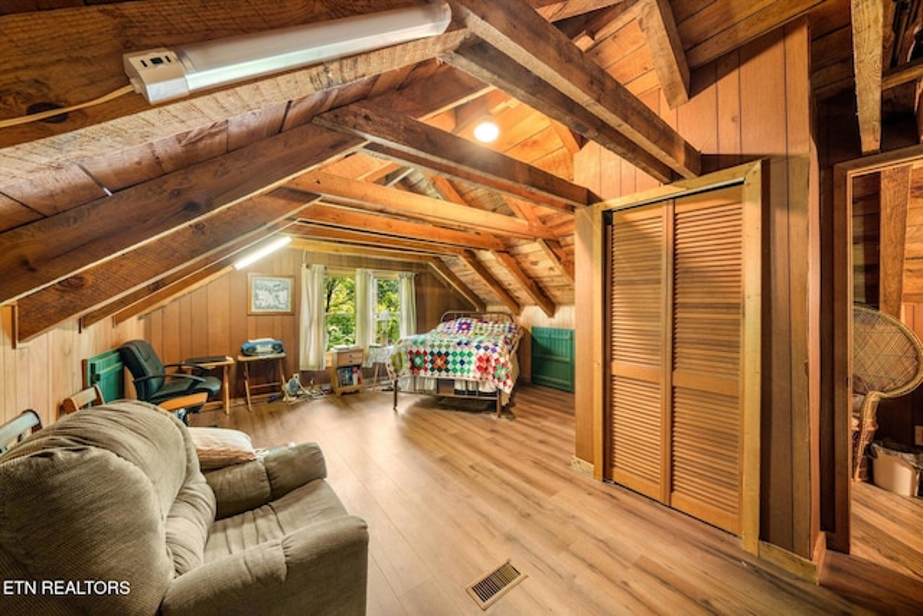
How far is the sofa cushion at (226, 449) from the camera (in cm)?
163.0
